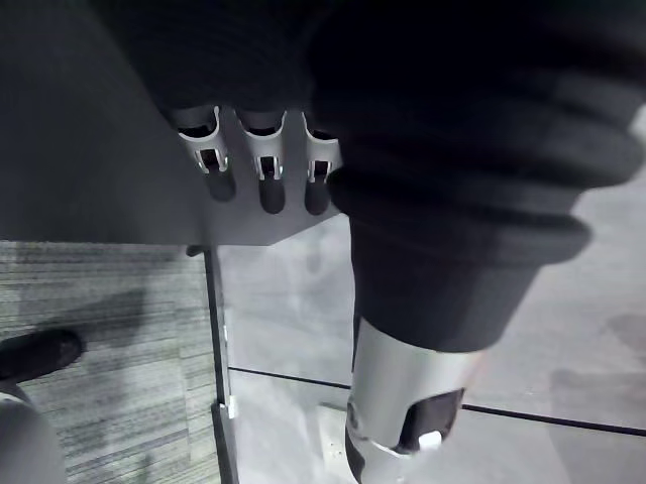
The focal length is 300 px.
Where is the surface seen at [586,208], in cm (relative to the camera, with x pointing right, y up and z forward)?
(17.4, 3.0, 20.8)

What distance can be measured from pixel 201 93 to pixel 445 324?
8.0cm

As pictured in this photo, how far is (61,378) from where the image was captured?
51.4 centimetres

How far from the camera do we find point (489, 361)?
0.260m

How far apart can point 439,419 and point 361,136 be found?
8.3cm

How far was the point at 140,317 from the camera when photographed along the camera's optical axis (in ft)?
2.010

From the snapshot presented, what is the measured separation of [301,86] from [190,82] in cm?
2.7

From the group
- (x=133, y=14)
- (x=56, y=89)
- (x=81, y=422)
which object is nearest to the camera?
(x=133, y=14)

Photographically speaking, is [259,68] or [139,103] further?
[139,103]

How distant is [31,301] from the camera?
507mm

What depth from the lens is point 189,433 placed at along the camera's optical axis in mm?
633

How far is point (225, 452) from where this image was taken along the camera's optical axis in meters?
0.654

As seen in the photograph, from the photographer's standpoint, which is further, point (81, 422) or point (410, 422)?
point (81, 422)

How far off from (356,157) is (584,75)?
0.038m

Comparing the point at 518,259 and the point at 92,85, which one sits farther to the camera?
the point at 92,85

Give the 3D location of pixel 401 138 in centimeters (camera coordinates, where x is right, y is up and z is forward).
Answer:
(1.2, 2.0, 5.4)

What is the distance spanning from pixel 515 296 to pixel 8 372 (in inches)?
26.05

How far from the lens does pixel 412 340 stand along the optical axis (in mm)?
77

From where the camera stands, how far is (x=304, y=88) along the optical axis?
2.66 inches

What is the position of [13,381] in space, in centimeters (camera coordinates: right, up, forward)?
(-47.6, -19.4, 45.0)

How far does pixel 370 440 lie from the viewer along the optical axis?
10.1 cm

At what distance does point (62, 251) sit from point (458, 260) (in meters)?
0.703

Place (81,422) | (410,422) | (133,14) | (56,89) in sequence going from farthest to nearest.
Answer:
(81,422) > (56,89) > (410,422) > (133,14)
